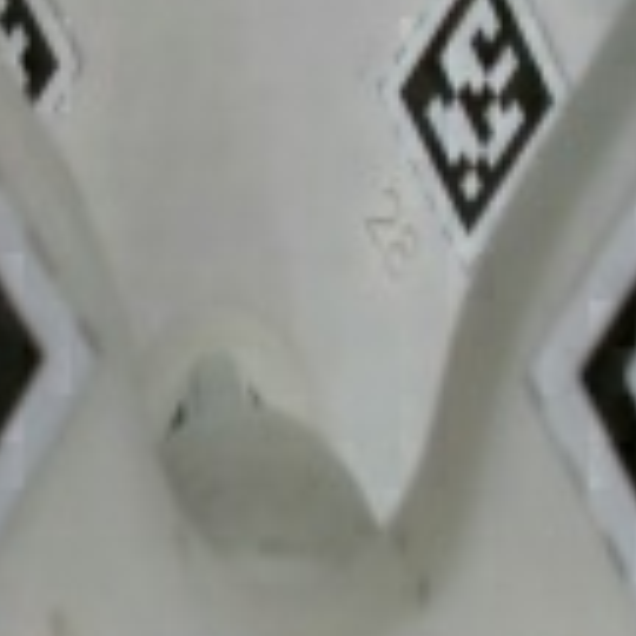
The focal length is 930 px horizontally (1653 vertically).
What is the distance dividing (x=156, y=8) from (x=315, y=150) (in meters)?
0.03

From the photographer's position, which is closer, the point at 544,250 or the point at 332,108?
the point at 544,250

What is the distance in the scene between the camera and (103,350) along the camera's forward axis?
0.200 feet

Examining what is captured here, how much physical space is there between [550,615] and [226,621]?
0.075 feet

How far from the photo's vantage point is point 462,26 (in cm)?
17.5

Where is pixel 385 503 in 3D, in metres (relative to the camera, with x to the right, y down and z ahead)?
(0.013, 0.020, 0.179)

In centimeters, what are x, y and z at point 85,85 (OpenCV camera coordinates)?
(-4.1, -2.3, 16.4)

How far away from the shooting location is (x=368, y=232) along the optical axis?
175 millimetres

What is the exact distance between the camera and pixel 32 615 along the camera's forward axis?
6.1 cm

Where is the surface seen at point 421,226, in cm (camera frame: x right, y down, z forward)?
(1.9, -0.9, 17.6)

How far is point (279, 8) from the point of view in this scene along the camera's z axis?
16.9cm

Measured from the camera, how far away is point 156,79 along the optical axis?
166mm

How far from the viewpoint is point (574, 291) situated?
0.07m

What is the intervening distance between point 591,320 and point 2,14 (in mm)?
123

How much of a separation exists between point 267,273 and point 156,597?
0.11 metres

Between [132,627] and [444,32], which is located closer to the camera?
[132,627]

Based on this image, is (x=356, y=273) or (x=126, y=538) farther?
(x=356, y=273)

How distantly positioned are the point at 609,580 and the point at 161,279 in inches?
4.45

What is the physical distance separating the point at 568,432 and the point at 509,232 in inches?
0.45

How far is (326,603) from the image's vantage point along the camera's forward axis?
0.07m

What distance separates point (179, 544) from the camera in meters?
0.06
